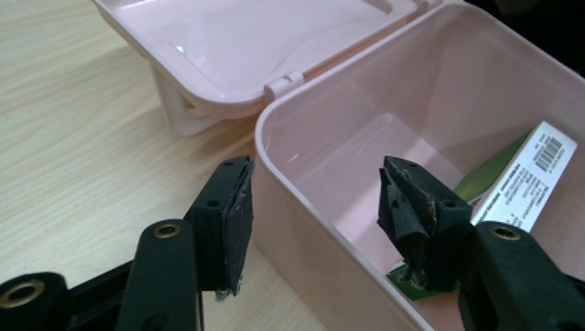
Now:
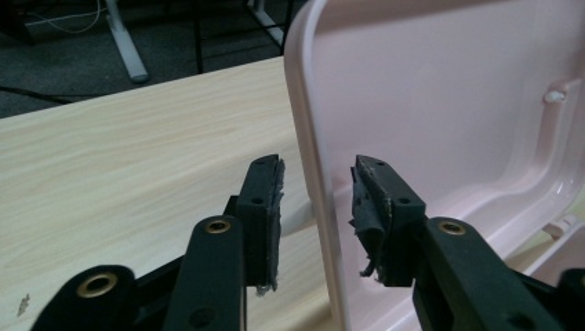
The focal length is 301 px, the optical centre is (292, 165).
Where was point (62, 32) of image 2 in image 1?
out of view
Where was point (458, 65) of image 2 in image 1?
out of view
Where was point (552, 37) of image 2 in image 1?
out of view
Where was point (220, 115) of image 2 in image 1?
out of view
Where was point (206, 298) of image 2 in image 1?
on the gripper
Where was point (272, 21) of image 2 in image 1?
out of view
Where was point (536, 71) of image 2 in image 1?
out of view
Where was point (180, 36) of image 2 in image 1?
out of view
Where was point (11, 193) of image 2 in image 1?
out of view
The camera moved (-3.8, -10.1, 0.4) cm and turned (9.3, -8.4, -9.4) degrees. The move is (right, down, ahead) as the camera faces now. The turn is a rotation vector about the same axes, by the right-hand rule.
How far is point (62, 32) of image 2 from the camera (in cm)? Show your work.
In image 1: out of view, so can't triangulate
Estimated depth: about 139.2 cm
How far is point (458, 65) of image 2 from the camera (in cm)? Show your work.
In image 1: out of view, so can't triangulate
Estimated depth: about 17.2 cm
